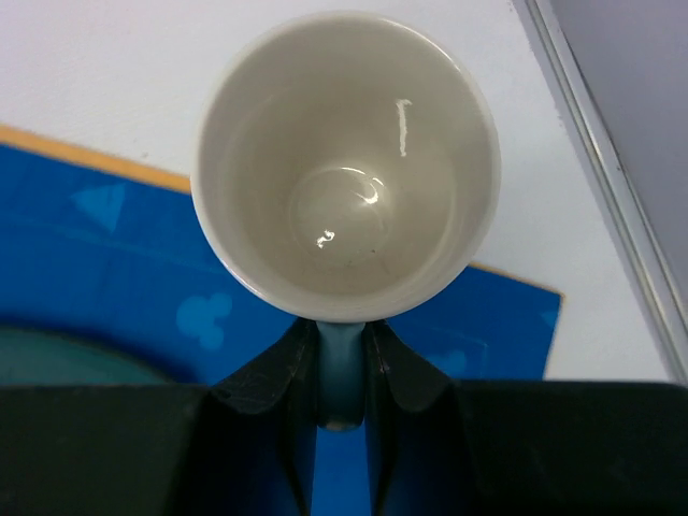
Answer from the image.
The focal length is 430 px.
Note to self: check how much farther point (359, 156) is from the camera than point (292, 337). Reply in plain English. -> Something like 3.9cm.
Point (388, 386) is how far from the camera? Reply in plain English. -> 7.8cm.
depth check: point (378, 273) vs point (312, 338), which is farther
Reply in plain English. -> Point (378, 273), by depth.
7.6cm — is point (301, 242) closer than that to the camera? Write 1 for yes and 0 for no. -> 0
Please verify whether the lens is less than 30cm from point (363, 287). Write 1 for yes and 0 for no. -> 1
